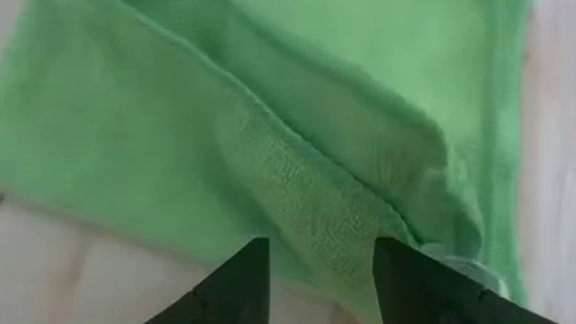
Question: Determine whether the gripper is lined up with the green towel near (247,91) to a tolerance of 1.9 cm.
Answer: No.

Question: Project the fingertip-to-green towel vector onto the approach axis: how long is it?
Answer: Approx. 6 cm.

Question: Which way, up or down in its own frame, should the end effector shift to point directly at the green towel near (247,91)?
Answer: Up.

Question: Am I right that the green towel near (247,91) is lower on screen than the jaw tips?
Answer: No.

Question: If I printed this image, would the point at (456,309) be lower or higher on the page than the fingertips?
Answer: Lower.

